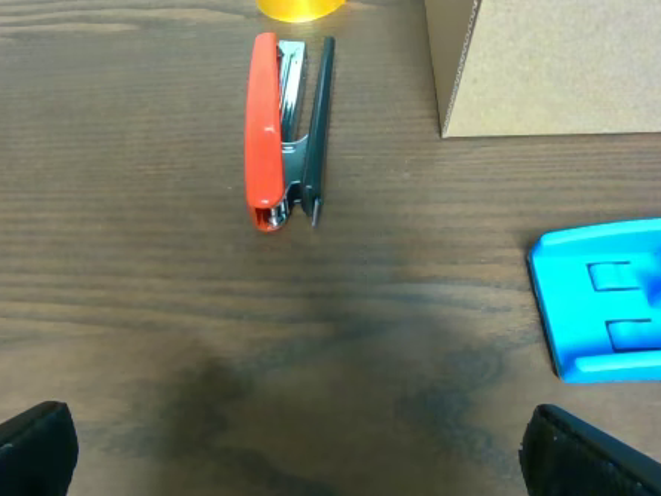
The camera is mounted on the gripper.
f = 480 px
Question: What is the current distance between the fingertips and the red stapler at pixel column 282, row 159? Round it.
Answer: About 13 centimetres.

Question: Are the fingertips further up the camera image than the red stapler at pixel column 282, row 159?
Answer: No.

